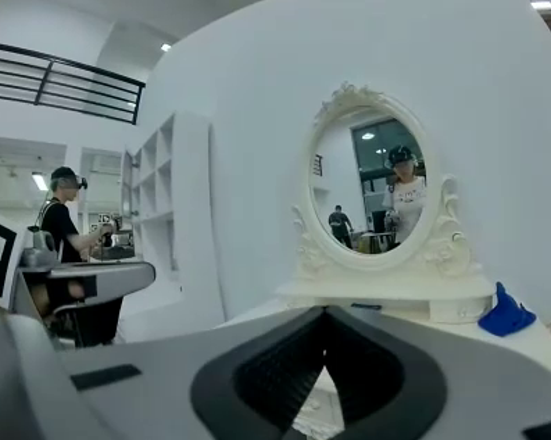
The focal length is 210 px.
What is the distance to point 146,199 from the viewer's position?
1668 millimetres

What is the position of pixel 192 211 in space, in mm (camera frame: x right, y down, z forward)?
(-500, -45, 1262)

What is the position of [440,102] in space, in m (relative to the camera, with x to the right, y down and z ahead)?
(0.530, -0.391, 0.486)

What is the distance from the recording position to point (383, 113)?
2.057ft

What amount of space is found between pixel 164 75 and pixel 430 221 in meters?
3.173

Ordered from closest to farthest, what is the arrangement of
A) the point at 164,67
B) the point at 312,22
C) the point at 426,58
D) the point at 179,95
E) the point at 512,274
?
the point at 512,274 < the point at 426,58 < the point at 312,22 < the point at 179,95 < the point at 164,67

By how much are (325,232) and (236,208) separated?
56.8 centimetres

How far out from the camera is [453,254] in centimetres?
49.3

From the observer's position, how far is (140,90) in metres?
3.002

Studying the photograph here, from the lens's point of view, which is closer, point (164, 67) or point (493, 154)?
point (493, 154)

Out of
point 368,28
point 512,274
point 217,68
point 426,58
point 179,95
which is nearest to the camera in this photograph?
point 512,274

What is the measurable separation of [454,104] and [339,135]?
0.441 m

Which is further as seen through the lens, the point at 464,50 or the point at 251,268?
the point at 251,268

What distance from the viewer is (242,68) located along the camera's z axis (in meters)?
1.166

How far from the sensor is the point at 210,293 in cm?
128.5

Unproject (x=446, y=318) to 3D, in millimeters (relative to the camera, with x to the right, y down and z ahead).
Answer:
(445, 285, 427)

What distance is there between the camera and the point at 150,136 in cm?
154.1

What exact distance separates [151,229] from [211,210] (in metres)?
0.718

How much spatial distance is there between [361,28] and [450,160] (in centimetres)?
70.6

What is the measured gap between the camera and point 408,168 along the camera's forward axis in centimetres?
59.8

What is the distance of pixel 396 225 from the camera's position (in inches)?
25.16

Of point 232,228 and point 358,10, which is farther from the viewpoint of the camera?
point 232,228

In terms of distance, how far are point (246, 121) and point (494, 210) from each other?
120.9 cm
